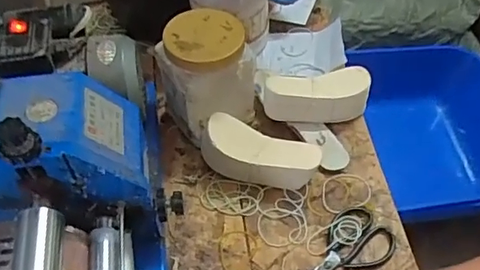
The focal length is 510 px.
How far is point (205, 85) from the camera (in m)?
0.743
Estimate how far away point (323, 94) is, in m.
0.799
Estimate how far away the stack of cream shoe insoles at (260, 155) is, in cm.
77.4
